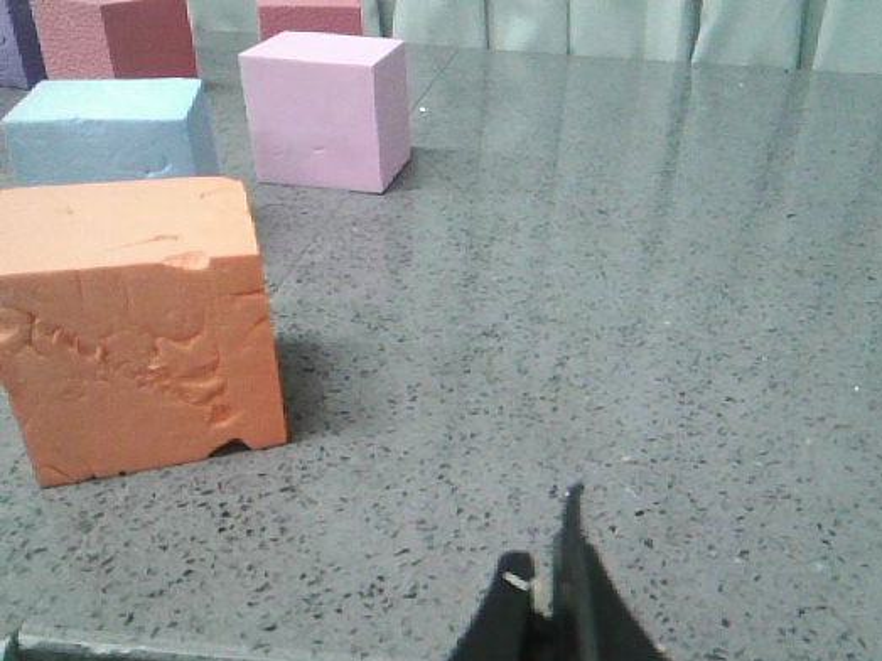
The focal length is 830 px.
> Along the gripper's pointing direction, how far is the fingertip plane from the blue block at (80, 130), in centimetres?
The blue block at (80, 130): 20.6 centimetres.
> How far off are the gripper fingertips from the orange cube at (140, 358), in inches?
5.6 inches, roughly.
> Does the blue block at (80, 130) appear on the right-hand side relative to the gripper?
no
